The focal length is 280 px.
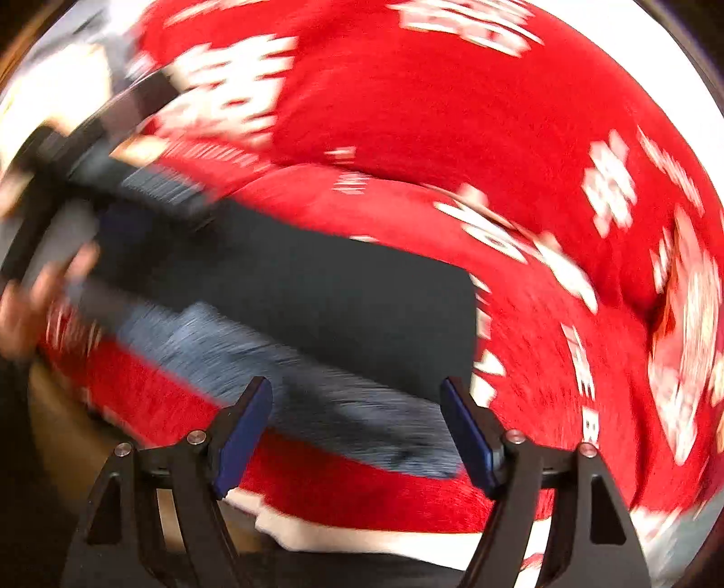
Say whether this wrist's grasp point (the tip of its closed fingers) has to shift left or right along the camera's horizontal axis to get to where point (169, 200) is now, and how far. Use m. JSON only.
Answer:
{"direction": "left", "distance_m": 0.097}

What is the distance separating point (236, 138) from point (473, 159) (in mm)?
497

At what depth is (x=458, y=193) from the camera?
45.6 cm

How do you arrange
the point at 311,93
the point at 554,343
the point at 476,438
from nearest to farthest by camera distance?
the point at 476,438 → the point at 554,343 → the point at 311,93

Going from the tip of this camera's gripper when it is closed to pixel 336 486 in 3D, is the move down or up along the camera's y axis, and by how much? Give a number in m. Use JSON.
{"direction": "down", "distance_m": 0.086}

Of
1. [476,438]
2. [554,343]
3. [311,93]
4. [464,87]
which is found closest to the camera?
[476,438]

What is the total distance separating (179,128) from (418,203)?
62.4 centimetres

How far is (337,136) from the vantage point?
44.7 cm

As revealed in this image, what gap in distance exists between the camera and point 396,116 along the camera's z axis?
0.39 metres

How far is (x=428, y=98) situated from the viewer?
0.36m

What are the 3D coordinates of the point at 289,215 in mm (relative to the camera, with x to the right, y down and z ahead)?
(-85, -117, 333)

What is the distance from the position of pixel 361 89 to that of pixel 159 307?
18.12 inches

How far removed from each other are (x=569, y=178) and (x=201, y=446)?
58.2 centimetres

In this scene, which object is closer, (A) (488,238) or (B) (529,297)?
(B) (529,297)

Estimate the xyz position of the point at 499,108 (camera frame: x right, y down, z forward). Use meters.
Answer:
(0.238, -0.332, 0.332)

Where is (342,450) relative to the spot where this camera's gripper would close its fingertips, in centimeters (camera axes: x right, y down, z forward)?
(-1.1, 6.1, 4.4)

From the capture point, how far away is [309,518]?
5.83 inches

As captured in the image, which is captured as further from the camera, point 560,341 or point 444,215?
point 444,215

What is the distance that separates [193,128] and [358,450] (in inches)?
29.01

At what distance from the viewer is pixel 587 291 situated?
41.3 cm

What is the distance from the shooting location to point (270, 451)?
0.17 m

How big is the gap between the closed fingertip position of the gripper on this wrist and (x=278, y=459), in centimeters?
10.1

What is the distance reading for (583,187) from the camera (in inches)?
13.82

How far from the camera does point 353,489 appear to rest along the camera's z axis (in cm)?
16.0

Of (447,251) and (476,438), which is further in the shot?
(447,251)

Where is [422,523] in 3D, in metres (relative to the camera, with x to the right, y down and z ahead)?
(0.045, 0.147, 0.145)

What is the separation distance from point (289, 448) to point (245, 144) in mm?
602
